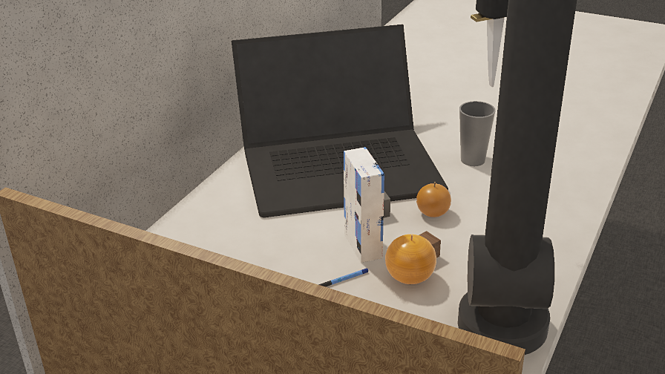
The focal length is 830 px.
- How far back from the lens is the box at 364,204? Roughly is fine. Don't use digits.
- four feet
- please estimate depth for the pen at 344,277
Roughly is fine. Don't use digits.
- four feet
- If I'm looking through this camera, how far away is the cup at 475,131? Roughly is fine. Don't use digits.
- five feet
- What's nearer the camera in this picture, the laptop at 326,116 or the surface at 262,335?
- the surface at 262,335
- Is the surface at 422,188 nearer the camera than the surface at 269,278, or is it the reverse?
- the surface at 269,278
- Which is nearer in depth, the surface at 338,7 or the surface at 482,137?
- the surface at 482,137
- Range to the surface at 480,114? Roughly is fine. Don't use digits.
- five feet
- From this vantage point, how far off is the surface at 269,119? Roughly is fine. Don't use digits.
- six feet
